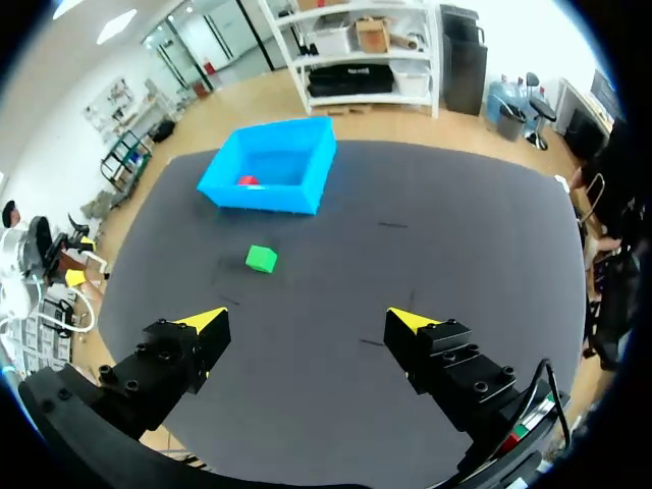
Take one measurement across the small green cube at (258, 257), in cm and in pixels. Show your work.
Actual size ~ 4.2 cm
Edges: (247, 254), (274, 263)
Size in pixels = sqrt((274 - 247)**2 + (263 - 254)**2) = 28 px
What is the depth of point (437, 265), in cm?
25.1
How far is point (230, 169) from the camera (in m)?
0.418
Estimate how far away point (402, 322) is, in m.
0.089
